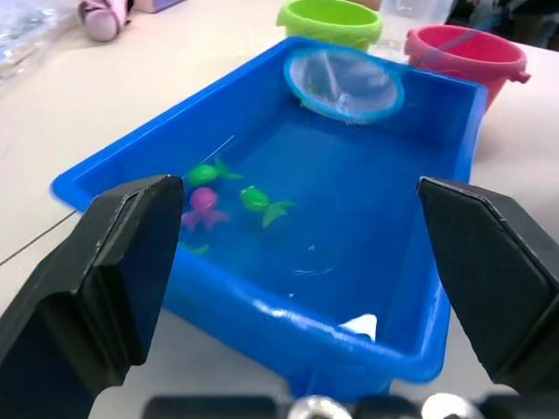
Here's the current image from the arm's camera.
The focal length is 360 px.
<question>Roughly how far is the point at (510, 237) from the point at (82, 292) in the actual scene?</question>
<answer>7.3 centimeters.</answer>
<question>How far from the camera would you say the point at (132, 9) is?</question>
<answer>59.5 centimeters.</answer>
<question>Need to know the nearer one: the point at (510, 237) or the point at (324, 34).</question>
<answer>The point at (510, 237).</answer>
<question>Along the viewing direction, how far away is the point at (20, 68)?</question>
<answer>40.7 centimeters.</answer>
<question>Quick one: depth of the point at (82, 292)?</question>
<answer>5.3 centimeters.</answer>
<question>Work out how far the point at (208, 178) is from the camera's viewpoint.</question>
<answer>25.8 centimeters.</answer>
